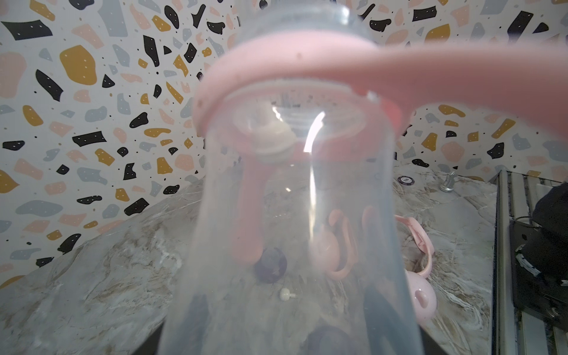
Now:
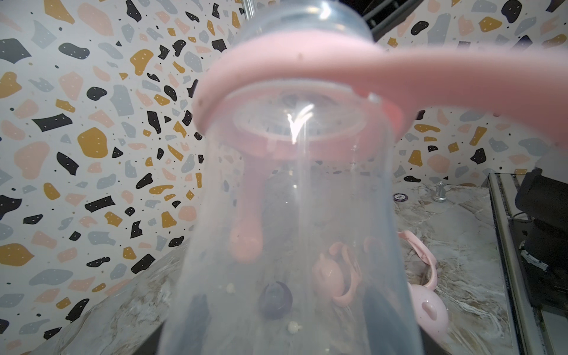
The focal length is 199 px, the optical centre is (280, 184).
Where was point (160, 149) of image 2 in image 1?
[157, 86]
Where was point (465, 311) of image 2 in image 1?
[451, 301]
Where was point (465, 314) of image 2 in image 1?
[450, 304]
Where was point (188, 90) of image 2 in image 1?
[193, 16]
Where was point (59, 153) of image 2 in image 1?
[38, 72]
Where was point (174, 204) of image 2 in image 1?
[171, 150]
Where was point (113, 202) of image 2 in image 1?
[104, 139]
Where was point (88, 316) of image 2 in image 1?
[80, 251]
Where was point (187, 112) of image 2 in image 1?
[190, 45]
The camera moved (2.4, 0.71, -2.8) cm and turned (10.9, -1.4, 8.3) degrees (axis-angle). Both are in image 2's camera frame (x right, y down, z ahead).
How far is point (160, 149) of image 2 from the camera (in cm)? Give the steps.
Same point in image 1: (157, 86)
Lens distortion: small
Without the rotation = (157, 86) rotated by (-10.9, 1.4, -8.3) degrees = (162, 147)
Shift in x = 162 - 160 = 2 px, too small to triangulate
Estimated depth: about 58.1 cm
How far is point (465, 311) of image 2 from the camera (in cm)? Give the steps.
Same point in image 1: (451, 301)
Lens distortion: small, but non-square pixels can throw off triangulation
Estimated depth: about 30.1 cm
